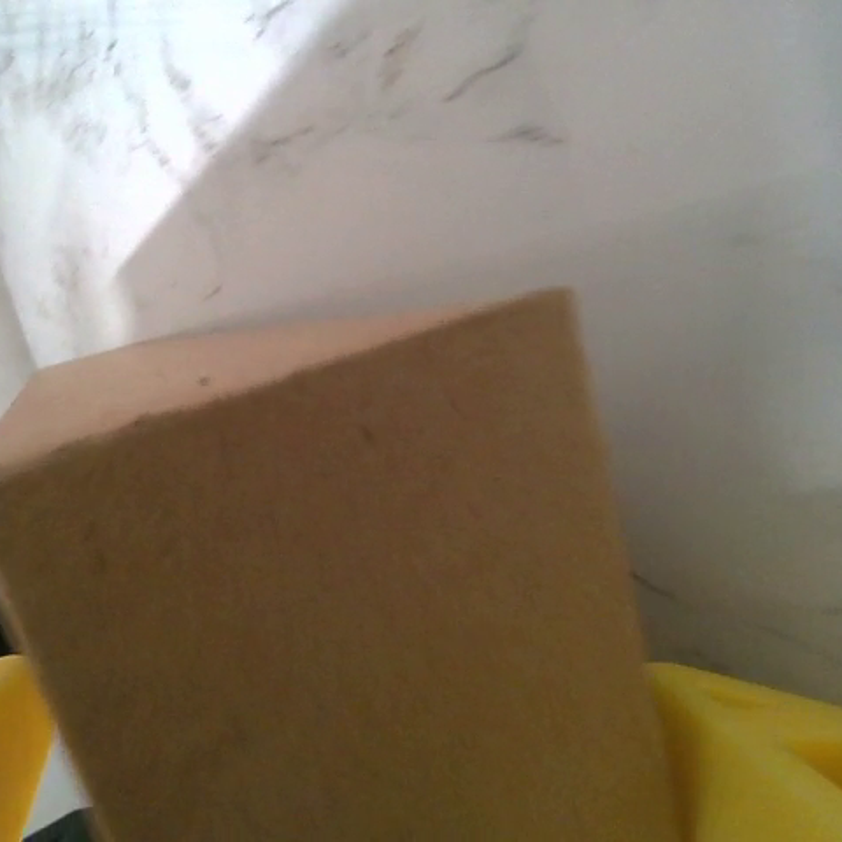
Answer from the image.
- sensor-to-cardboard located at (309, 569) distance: 66 mm
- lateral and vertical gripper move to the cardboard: 3 mm to the left; 32 mm up
